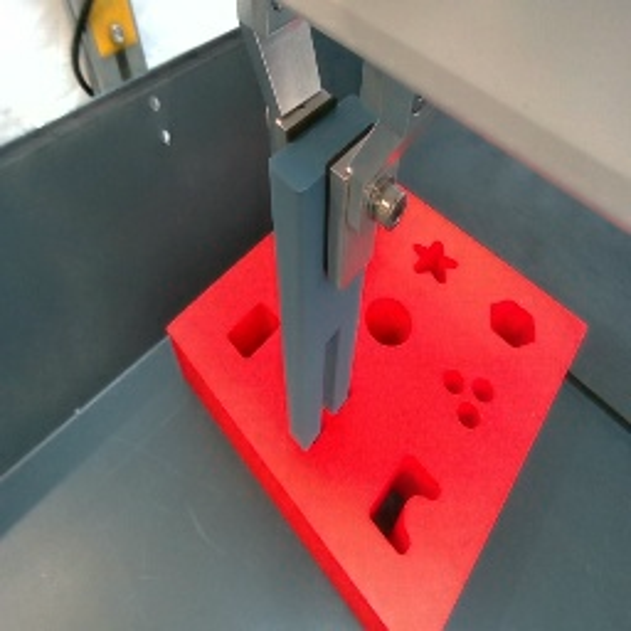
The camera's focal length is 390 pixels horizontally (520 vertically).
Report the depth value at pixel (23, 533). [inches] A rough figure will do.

10 in, roughly.

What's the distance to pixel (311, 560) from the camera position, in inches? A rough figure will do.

Around 10 in.

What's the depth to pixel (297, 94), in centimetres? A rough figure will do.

Looks like 13 cm.

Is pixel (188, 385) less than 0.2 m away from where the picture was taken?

No.

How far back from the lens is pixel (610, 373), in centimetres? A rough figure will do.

About 31 cm from the camera.

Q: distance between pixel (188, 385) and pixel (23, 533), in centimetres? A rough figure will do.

About 13 cm, straight-line.

